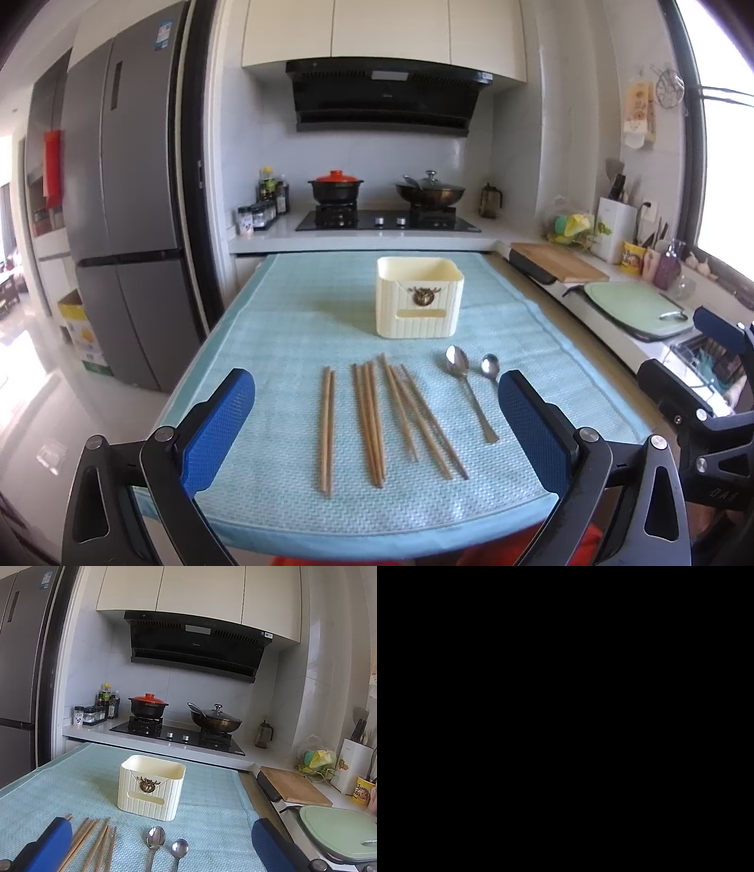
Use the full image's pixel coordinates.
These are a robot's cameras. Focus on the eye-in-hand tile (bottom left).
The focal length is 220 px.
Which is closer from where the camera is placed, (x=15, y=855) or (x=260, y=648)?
(x=15, y=855)

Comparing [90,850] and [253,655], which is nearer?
[90,850]

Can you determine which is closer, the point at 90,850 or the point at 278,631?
the point at 90,850

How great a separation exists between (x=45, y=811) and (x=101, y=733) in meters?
0.648

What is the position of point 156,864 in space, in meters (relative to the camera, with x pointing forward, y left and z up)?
(0.357, 0.058, -0.285)

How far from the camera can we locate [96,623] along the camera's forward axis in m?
1.225

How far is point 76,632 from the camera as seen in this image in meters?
1.028

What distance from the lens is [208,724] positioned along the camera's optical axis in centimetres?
123.3

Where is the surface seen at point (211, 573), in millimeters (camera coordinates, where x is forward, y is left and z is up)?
(1129, -170, 911)

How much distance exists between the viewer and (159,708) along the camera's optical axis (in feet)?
4.286

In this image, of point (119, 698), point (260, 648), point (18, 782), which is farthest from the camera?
point (119, 698)

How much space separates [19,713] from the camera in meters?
0.994

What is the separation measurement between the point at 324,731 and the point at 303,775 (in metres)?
0.299

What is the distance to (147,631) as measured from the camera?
135.3cm

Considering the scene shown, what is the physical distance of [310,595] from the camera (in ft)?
3.341

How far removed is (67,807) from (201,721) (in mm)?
891

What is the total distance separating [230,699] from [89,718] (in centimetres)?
98.0

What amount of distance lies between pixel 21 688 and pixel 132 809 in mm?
1019

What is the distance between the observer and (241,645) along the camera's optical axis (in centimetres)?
135.1

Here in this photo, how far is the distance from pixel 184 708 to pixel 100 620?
87.4 cm

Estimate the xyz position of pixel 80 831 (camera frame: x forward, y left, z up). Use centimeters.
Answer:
(39.6, 23.8, -24.6)

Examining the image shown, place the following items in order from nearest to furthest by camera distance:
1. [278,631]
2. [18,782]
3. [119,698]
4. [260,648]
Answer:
[18,782] → [278,631] → [260,648] → [119,698]

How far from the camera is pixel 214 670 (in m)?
1.483
